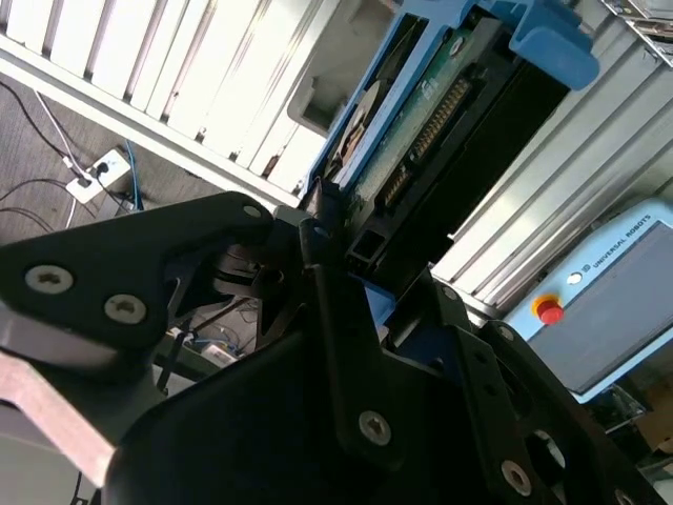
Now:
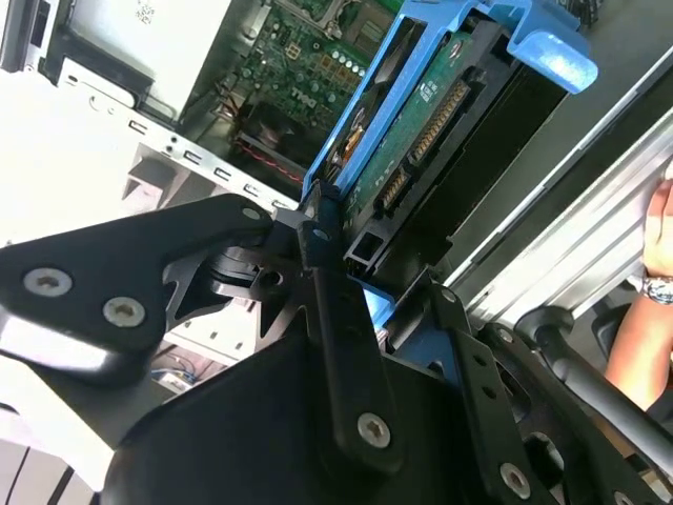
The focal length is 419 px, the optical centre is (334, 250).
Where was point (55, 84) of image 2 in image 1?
out of view
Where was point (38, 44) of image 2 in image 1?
out of view
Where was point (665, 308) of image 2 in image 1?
out of view
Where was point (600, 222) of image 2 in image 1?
out of view
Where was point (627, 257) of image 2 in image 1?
out of view
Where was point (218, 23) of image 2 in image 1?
out of view
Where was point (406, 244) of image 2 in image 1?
moved
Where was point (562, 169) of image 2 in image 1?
out of view
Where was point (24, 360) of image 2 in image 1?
moved
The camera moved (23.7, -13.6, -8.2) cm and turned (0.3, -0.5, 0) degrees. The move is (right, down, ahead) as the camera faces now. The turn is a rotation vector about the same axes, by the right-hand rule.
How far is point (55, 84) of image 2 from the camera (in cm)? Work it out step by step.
In image 1: out of view, so can't triangulate
Depth by eye ≈ 25.1 cm
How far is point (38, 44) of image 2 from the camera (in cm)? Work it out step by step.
In image 1: out of view, so can't triangulate
Depth by eye ≈ 24.2 cm
